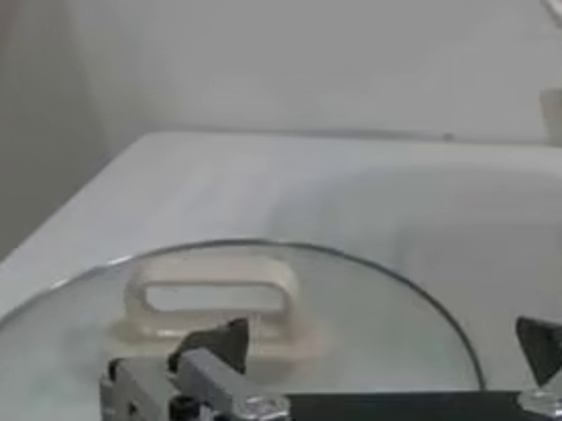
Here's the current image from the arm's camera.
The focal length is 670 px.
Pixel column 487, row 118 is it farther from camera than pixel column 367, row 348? Yes
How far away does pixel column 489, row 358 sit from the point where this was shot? 377 mm
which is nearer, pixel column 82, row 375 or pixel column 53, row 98 Pixel column 82, row 375
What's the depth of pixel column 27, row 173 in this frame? 799 mm
